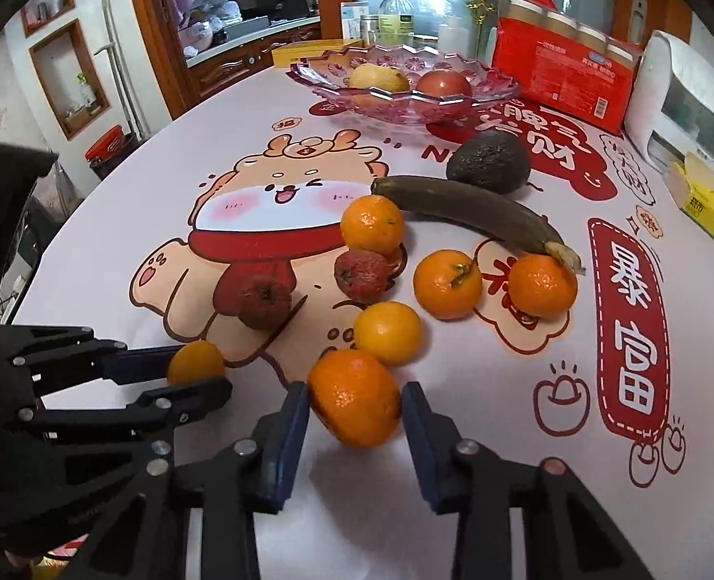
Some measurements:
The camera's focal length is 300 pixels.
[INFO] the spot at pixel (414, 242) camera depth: 207 mm
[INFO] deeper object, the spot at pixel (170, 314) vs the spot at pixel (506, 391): The spot at pixel (170, 314)
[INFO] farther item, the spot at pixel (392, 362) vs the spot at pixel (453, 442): The spot at pixel (392, 362)
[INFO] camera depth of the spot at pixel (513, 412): 139 mm
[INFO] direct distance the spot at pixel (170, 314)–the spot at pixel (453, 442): 195 mm
